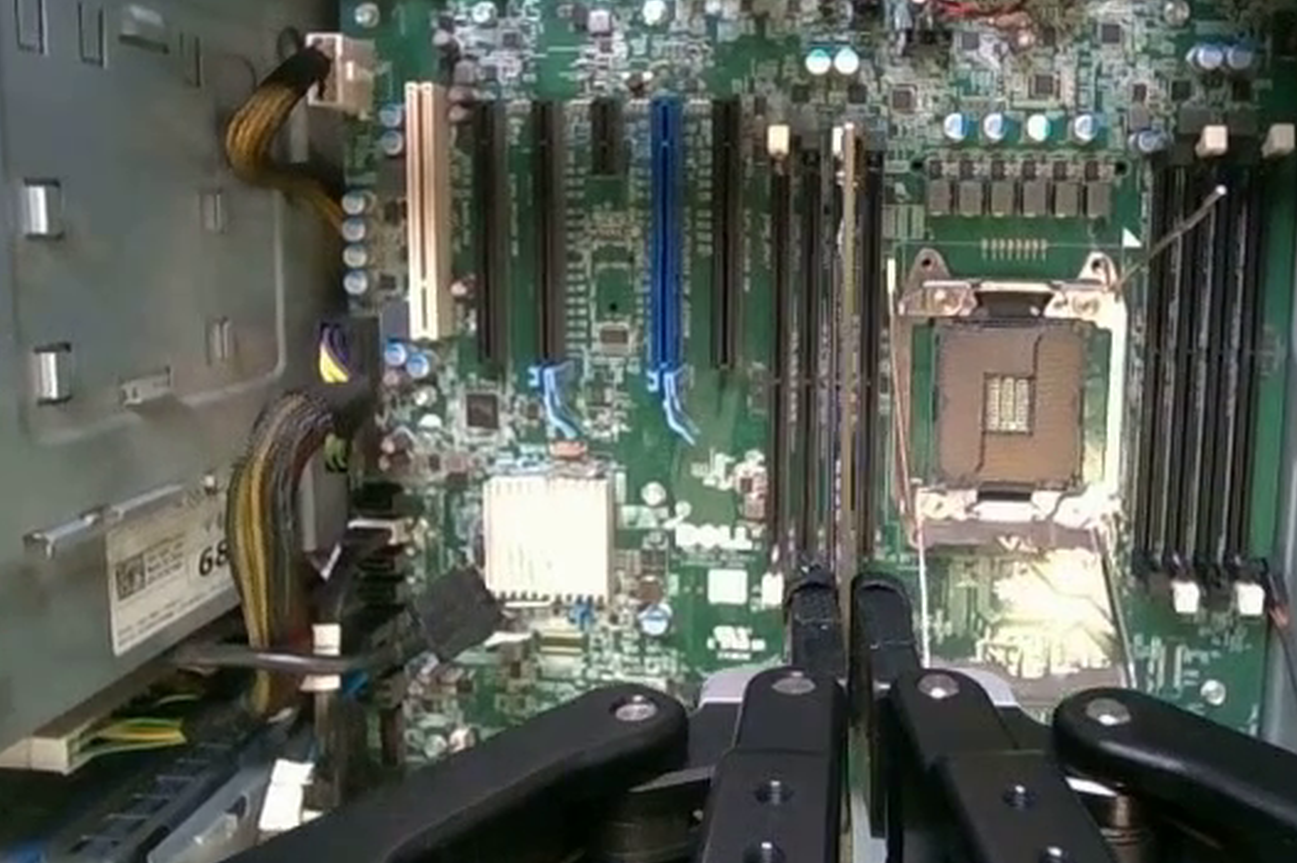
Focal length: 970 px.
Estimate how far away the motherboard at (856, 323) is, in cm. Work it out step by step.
True size ≈ 31.1 cm
Endpoints: (379, 341), (1288, 308)
Size in pixels = √((1288 − 379)² + (341 − 308)²) = 910 px
Depth = focal length × true size ÷ size in pixels = 970 × 31.1 ÷ 910 = 33.2 cm
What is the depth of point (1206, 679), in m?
0.33
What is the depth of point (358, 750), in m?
0.35
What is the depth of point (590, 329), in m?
0.34
